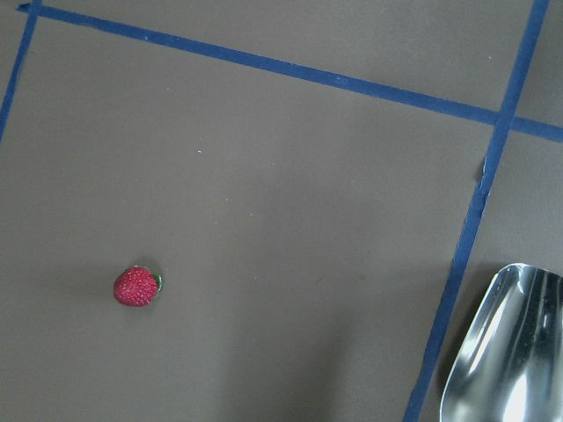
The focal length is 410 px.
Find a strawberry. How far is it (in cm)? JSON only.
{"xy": [137, 286], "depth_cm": 30.9}
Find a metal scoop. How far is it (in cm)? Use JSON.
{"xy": [505, 378], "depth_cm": 26.8}
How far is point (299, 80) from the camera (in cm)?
31.5
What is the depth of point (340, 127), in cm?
30.9
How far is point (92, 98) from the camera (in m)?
0.345
